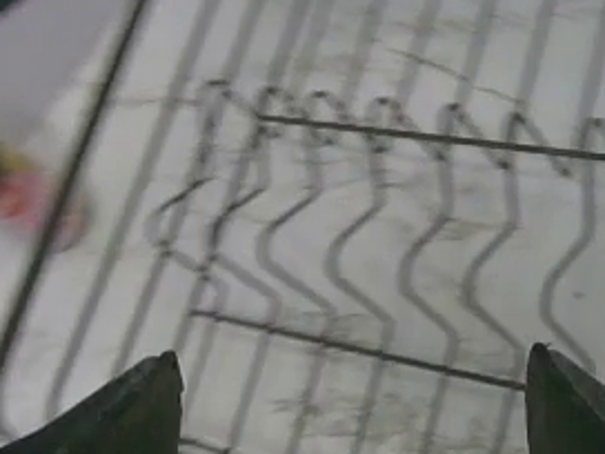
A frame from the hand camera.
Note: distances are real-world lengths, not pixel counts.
Tell me the distance between the point at (5, 127) and the point at (52, 185). Roughly is fine.
Answer: 8 centimeters
How far is the point at (296, 54) from me, looking through this camera? Roughly is fine.
Answer: 50 centimeters
How much deeper does the point at (52, 185) sit in the image than the point at (430, 388)? Roughly is fine.
Answer: 9 centimeters
Give me the direct distance from the point at (141, 110) to the point at (143, 205). Roughly is fine.
Answer: 6 centimeters
